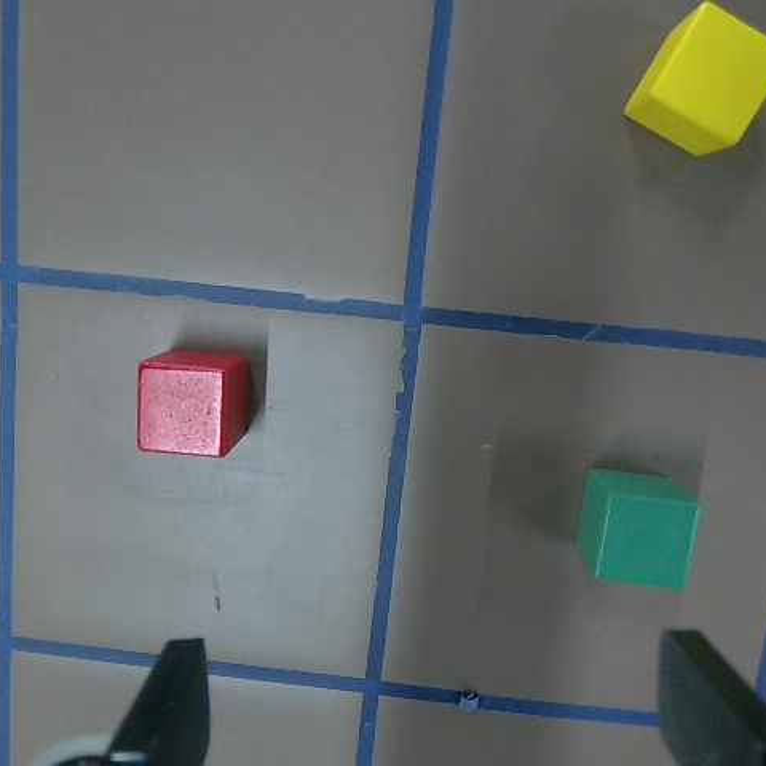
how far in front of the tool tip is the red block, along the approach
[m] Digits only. 0.232
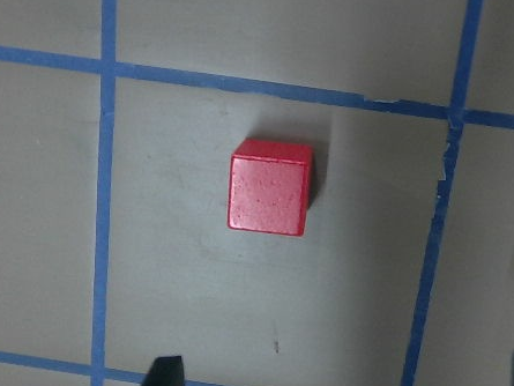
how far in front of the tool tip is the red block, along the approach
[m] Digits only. 0.168
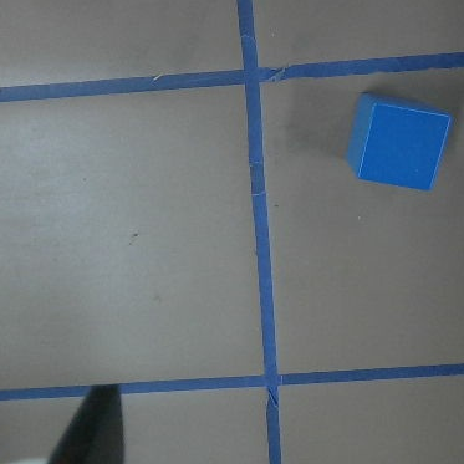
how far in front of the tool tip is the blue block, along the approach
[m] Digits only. 0.202
